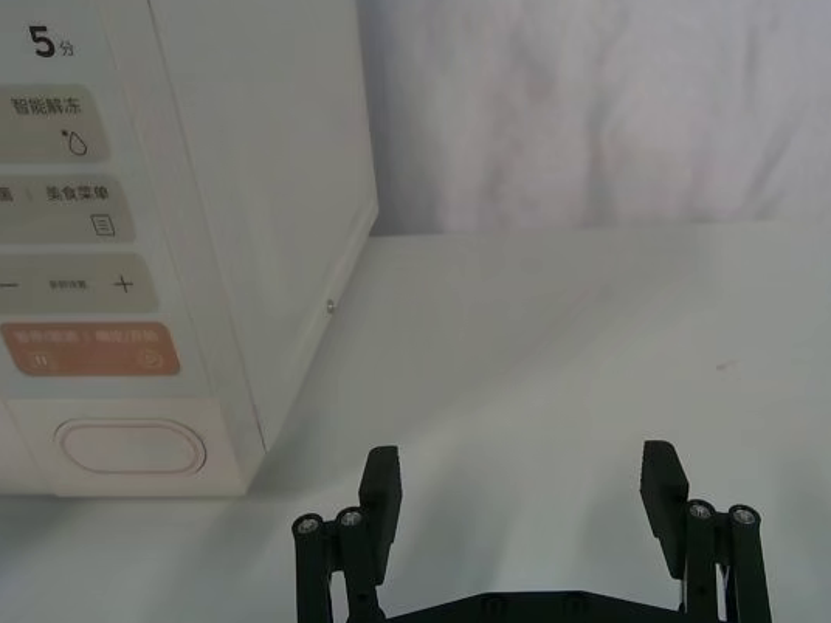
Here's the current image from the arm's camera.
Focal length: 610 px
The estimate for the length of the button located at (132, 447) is five centimetres.
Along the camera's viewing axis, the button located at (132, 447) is twenty-four centimetres out.
